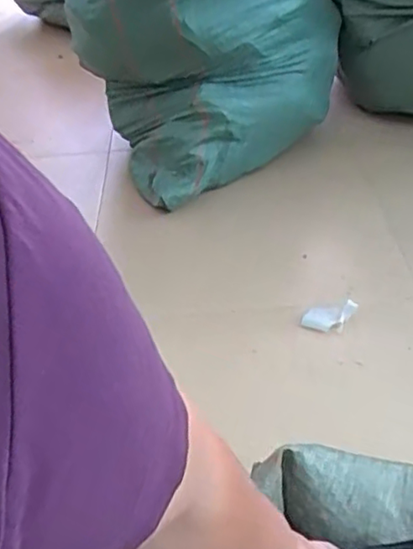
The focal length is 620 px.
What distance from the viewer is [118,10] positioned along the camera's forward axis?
4.043 feet

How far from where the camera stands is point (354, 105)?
1.572 meters

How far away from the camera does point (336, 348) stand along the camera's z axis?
40.36 inches

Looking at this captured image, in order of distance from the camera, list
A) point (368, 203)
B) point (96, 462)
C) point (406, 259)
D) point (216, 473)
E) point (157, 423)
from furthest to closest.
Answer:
1. point (368, 203)
2. point (406, 259)
3. point (216, 473)
4. point (157, 423)
5. point (96, 462)

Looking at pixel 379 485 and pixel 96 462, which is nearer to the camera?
pixel 96 462

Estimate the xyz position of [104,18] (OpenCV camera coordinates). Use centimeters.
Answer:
(-21.7, -54.9, 126.2)

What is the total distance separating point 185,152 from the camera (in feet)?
4.336

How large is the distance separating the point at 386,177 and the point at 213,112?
420 mm

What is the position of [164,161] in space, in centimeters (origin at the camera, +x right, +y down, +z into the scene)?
(-9.4, -25.3, 135.7)

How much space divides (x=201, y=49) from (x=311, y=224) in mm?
424

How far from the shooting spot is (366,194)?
1.347 meters

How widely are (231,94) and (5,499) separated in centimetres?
119.1

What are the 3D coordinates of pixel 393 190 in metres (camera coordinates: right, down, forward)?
(0.395, -0.181, 1.337)

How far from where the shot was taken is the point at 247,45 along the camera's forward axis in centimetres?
119.8

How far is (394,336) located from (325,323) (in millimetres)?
111

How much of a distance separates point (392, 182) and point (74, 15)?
0.798 metres

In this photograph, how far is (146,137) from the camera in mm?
1363

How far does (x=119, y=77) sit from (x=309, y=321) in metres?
0.686

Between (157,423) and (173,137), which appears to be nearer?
(157,423)

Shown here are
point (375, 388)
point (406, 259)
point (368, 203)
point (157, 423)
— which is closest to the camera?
point (157, 423)

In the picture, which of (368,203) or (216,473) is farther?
(368,203)

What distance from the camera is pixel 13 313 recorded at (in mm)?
167

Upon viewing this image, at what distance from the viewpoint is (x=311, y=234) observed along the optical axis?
50.45 inches
